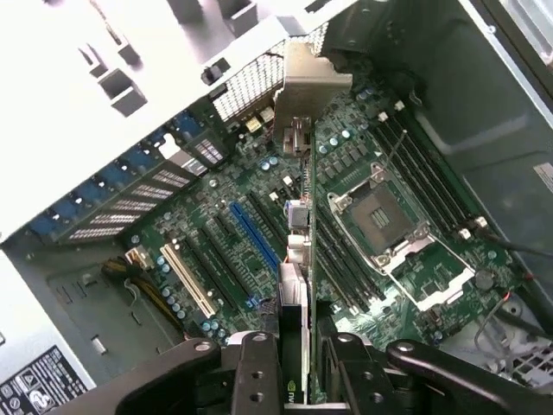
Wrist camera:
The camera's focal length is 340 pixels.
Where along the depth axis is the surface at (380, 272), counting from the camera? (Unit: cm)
approx. 34.9 cm
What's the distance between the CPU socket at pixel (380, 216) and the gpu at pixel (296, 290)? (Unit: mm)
approx. 236 mm
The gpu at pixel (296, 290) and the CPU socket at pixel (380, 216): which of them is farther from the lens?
the CPU socket
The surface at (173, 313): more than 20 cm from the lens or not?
yes
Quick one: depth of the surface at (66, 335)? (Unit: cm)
approx. 21.4 cm
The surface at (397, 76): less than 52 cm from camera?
yes
